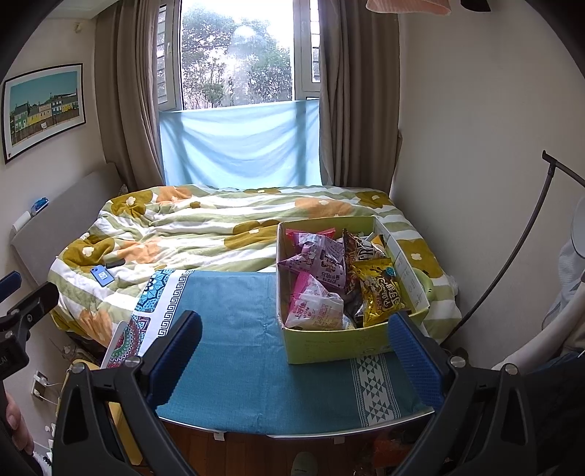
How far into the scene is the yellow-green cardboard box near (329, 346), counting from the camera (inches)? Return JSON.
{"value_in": 12}

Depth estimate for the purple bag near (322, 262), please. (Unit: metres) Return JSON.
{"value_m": 0.38}

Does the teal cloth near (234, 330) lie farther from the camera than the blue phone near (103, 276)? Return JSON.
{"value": false}

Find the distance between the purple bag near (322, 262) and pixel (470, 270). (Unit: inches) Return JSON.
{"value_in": 30}

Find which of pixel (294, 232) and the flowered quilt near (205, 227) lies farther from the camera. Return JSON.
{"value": "flowered quilt near (205, 227)"}

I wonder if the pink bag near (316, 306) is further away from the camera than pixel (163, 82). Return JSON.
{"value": false}

